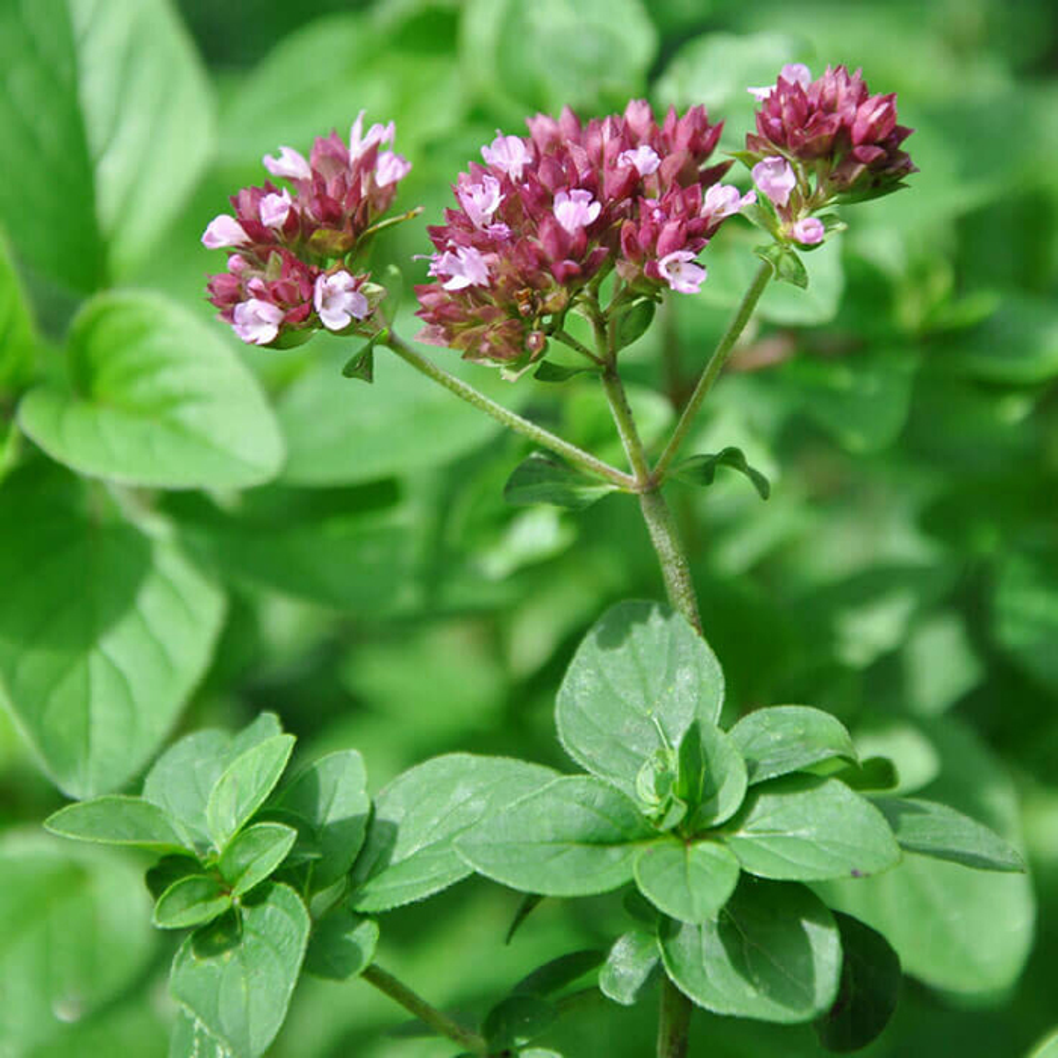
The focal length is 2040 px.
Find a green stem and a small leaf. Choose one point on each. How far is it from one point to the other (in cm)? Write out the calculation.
Green stem: pixel (510, 416), depth ~ 16.0 cm
Small leaf: pixel (433, 824), depth ~ 15.9 cm
Difference in the image plane ~ 3.2 cm
Depth difference = 16.0 - 15.9 = 0.1 cm
Straight-line distance = sqrt(difference in the image plane**2 + depth difference**2) = sqrt(3.2**2 + 0.1**2) = 3.2 cm
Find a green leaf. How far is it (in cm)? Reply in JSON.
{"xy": [154, 401], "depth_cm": 20.8}
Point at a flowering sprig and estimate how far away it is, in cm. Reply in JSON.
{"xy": [570, 227], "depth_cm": 15.5}
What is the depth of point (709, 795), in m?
0.151
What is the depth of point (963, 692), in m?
0.247
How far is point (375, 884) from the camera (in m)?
0.157
